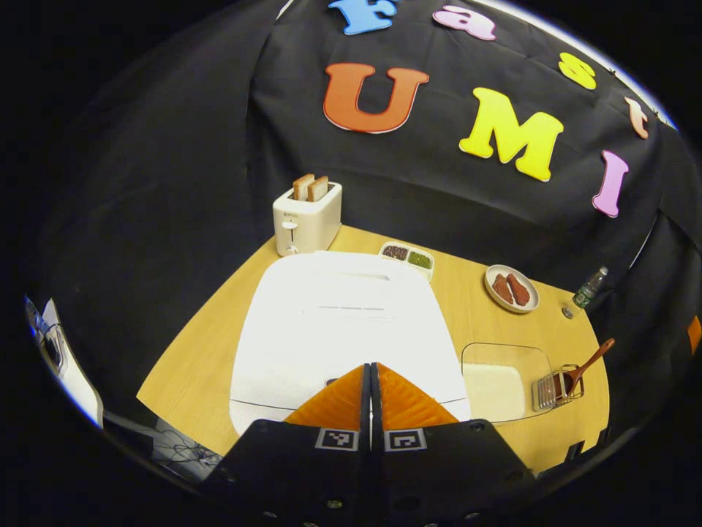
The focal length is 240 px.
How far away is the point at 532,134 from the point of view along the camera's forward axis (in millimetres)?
456

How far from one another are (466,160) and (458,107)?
0.665 feet

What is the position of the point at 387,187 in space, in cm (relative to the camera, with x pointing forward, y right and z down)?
(69.8, 11.2, -27.6)

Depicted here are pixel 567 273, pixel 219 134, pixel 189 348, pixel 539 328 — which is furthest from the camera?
pixel 567 273

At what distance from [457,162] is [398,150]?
187 mm

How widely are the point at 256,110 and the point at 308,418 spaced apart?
0.874 meters

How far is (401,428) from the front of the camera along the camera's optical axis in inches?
2.92

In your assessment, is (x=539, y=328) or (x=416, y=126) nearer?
(x=539, y=328)

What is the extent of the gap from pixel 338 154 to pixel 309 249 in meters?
0.382

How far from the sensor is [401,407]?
9.2 cm

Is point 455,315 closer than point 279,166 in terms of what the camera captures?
Yes

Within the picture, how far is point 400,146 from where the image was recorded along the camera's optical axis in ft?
2.012

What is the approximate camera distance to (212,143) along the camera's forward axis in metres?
0.521

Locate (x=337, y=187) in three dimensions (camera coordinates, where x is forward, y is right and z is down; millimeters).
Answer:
(604, -41, -235)

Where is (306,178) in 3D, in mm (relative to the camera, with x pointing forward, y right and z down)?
(530, -114, -232)

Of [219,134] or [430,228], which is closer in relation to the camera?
[219,134]

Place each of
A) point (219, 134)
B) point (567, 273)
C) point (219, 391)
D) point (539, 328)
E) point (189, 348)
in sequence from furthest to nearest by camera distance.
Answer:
point (567, 273) > point (219, 134) > point (539, 328) > point (189, 348) > point (219, 391)

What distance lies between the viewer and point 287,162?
2.320 ft

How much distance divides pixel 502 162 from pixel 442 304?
54.0 cm

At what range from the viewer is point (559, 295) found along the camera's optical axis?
569 millimetres

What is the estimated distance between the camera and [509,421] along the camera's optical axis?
9.63 inches

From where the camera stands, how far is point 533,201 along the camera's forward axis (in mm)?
589

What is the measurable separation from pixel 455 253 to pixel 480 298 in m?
0.296
